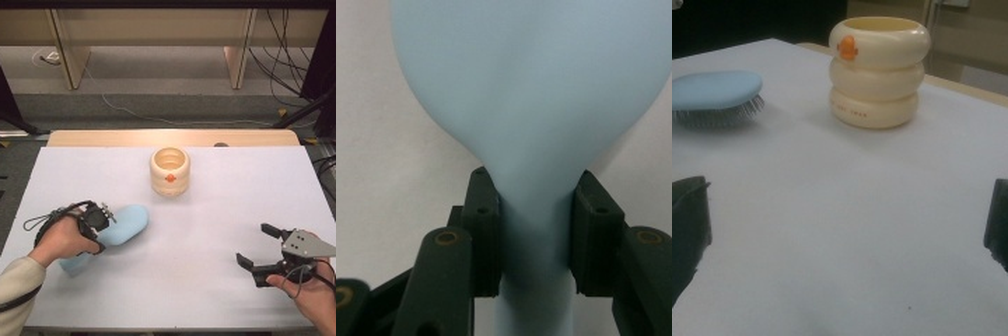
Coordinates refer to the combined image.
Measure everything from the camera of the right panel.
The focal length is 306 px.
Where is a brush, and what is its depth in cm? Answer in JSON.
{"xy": [697, 90], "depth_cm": 31.9}
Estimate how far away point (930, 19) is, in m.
1.61
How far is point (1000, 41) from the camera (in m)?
1.46
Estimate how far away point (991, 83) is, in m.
1.57
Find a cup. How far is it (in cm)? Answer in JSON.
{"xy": [879, 69], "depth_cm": 29.0}
